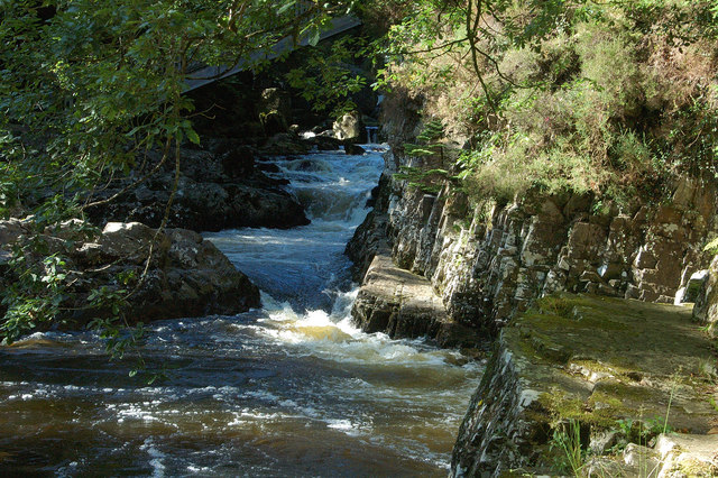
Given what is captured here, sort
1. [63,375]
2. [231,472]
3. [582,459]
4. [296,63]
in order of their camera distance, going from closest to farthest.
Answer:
1. [582,459]
2. [231,472]
3. [63,375]
4. [296,63]

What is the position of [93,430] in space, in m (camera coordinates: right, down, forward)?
(-2.50, 1.80, 6.01)

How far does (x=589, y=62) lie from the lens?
25.1ft

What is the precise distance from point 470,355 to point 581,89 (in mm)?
3590

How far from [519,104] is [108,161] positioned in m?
4.99

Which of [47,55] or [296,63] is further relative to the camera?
[296,63]

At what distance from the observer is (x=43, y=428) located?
19.7 feet

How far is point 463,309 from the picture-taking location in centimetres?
875

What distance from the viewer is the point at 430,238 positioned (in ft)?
35.5

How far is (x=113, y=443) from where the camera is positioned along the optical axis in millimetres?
5730

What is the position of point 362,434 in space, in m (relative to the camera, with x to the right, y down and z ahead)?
(0.04, 1.87, 6.10)

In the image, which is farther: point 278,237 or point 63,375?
point 278,237

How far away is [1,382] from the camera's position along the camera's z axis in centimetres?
719

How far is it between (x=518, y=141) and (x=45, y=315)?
20.7ft

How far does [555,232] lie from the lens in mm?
7645

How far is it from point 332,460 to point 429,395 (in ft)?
6.57

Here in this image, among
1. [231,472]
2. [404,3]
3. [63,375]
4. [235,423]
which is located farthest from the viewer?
[404,3]

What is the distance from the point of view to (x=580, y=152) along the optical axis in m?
7.60

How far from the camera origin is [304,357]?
877 cm

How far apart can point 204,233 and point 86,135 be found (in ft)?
45.5

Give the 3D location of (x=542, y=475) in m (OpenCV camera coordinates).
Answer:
(0.80, 1.03, 2.79)

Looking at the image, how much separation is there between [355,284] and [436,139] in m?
3.19

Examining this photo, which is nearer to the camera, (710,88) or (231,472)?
(231,472)
